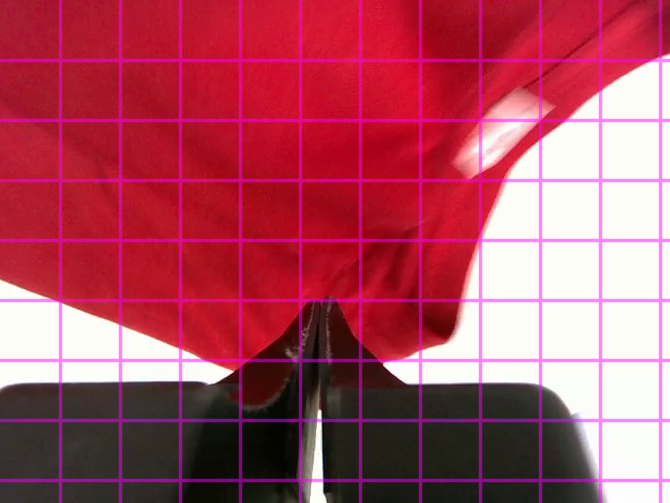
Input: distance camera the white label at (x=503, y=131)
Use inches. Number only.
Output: 6.4
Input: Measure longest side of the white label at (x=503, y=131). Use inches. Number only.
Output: 1.5
